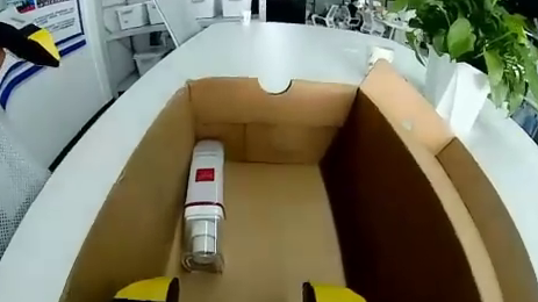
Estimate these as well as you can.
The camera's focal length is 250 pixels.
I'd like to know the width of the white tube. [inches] 1.1 in
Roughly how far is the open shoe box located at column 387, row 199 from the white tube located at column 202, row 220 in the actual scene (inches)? 4.8 in
